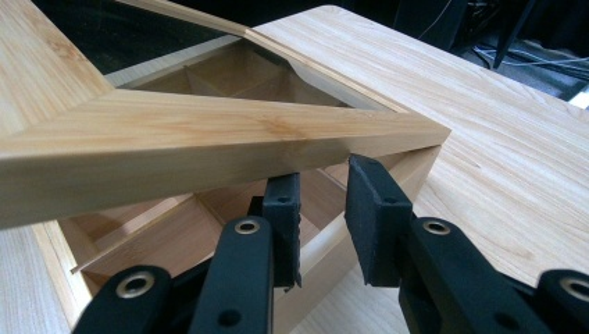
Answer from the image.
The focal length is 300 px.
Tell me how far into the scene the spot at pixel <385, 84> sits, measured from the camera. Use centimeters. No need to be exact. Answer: The spot at pixel <385, 84> sits about 40 cm away.
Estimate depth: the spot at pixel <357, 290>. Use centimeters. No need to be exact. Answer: The depth is 22 cm.
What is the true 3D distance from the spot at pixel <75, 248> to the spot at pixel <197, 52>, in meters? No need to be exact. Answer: Close to 0.19 m.
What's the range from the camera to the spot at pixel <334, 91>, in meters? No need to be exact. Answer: It's 0.26 m away.
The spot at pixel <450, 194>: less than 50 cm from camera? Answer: Yes
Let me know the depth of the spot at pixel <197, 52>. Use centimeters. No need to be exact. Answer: Depth: 27 cm.
